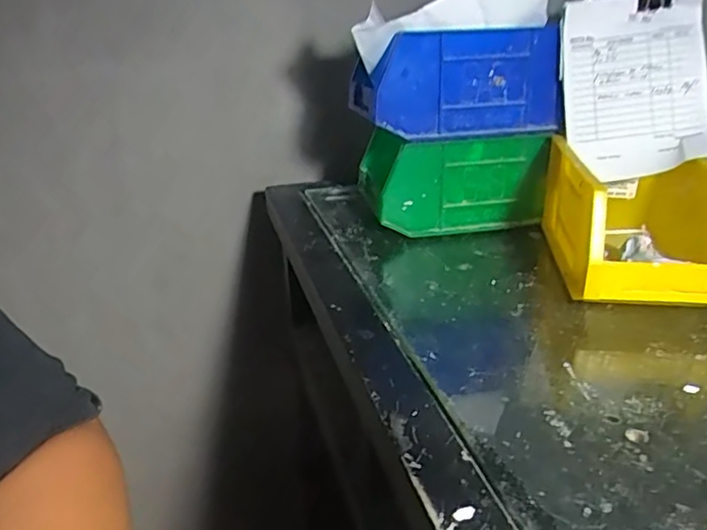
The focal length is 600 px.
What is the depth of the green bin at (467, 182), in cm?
56.1
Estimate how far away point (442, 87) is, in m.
0.477
